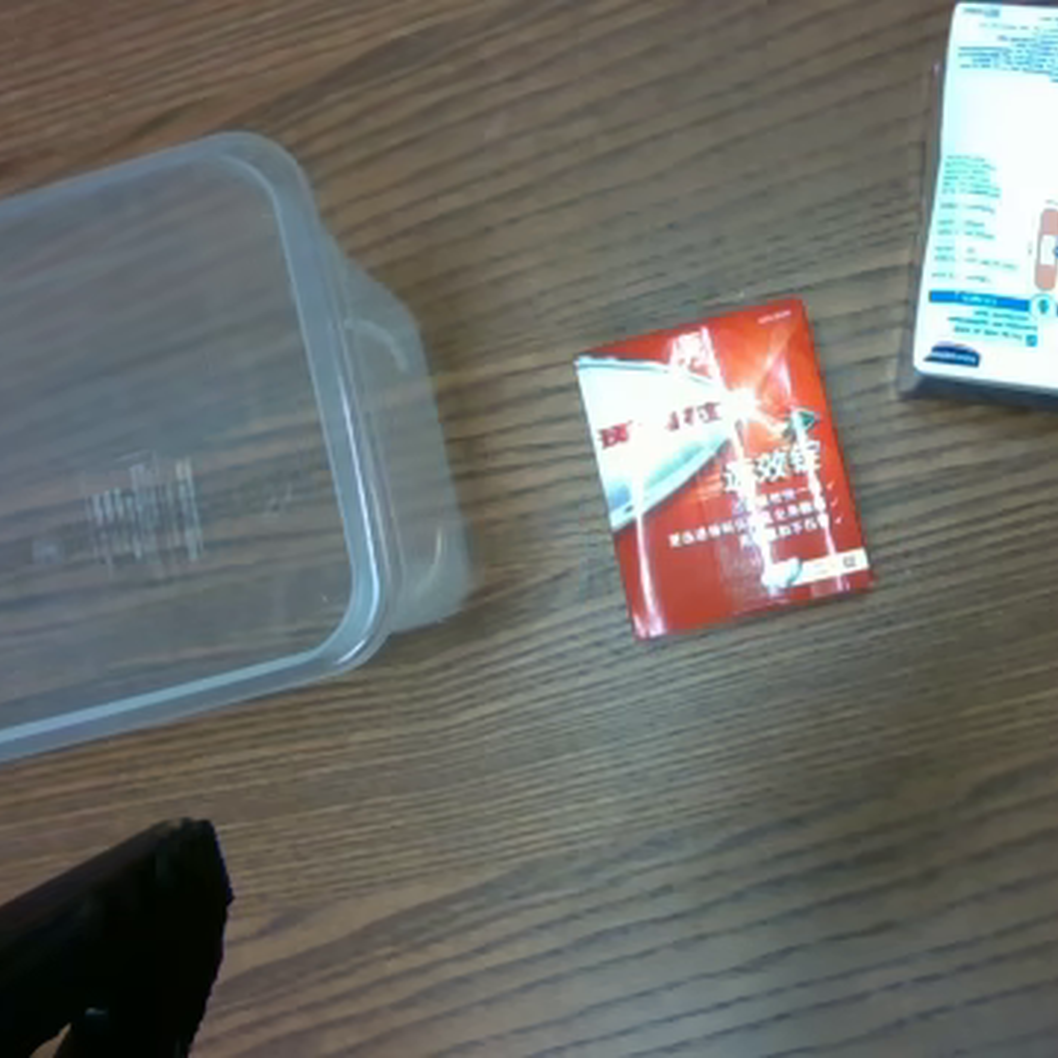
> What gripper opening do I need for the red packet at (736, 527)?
Roughly 6.7 cm.
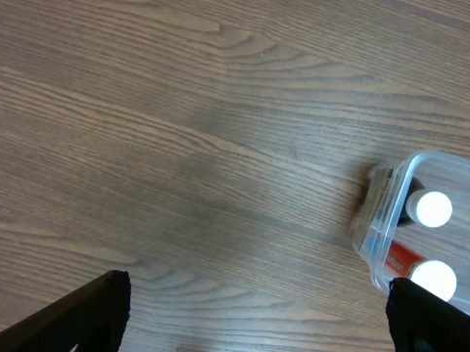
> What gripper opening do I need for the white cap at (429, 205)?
Roughly 3.5 cm.
